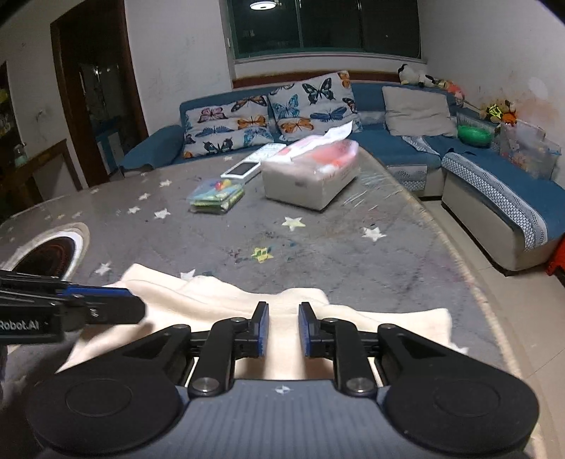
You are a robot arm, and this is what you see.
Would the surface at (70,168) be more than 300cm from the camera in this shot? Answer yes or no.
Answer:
no
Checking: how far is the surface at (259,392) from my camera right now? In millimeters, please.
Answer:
54mm
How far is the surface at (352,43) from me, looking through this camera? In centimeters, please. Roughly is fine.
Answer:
209cm
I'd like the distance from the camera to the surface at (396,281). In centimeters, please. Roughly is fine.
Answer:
21cm
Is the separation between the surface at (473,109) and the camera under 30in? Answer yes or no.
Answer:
no
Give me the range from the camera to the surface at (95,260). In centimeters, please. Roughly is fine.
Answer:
28cm
